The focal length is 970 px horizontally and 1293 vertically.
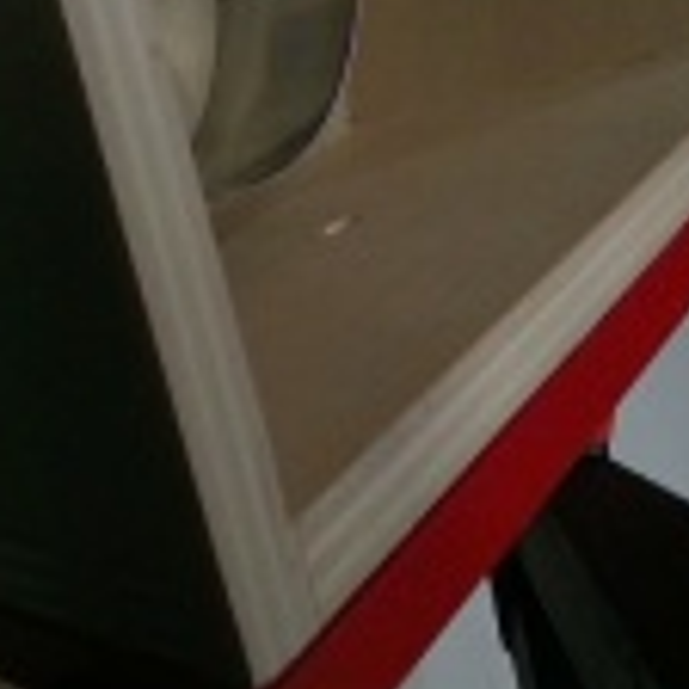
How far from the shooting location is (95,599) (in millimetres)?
72

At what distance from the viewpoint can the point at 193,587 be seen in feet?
0.209

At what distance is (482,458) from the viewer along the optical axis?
0.272 ft

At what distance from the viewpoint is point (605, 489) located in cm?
11.3

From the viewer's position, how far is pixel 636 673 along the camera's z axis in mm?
82

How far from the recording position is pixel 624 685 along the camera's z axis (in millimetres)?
85

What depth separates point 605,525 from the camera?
10.4cm

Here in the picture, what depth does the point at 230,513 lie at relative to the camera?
0.062 meters
